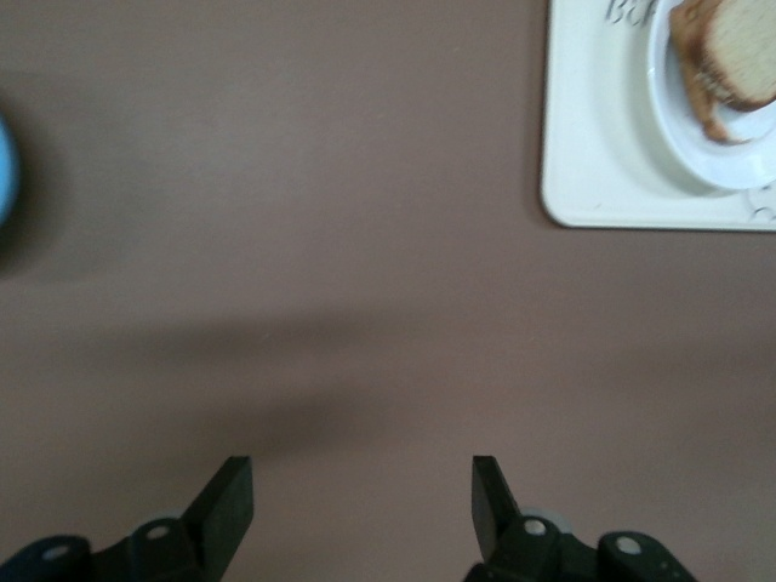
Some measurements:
Q1. sideways move needed to align with the bread located at (x=734, y=50)? A rough figure will do.
A1. Around 288 mm to the right.

Q2. how far is the plate located at (x=691, y=135) away from the gripper tips
A rough figure will do.
A2. Around 423 mm to the plate located at (x=691, y=135).

Q3. Homework: given the wrist camera view, must the robot's hand move up or down to point directly at the bread located at (x=734, y=50)?
A3. Up, in the image.

Q4. Say the depth of the bread located at (x=734, y=50). A rough figure will do.
A4. It's roughly 380 mm from the lens.

